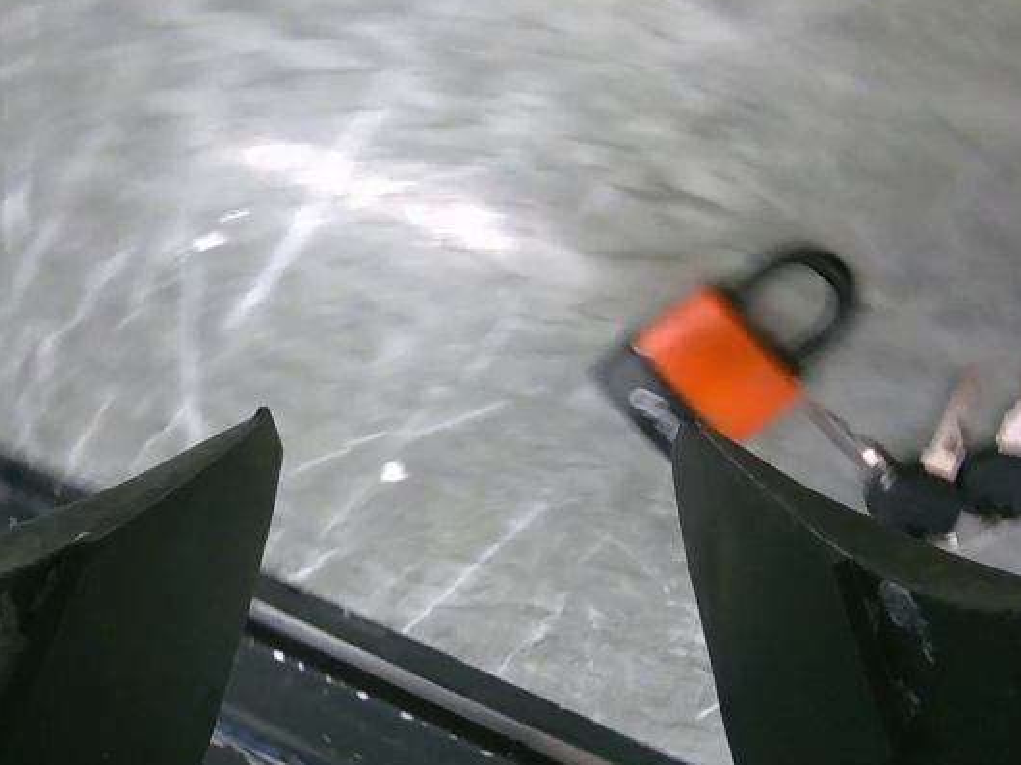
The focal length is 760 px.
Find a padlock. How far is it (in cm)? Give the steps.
Position in the image: (702, 361)
Opposite edges: (634, 421), (851, 272)
Size in pixels = sqrt((851 - 634)^2 + (421 - 272)^2) = 263 px
True size: about 7.4 cm
Depth = focal length * true size / size in pixels = 760 * 7.4 / 263 = 21.4 cm
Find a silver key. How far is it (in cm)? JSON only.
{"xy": [1014, 438], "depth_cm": 21.5}
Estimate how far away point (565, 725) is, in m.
0.302
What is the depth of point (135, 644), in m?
0.093
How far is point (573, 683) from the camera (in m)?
0.292
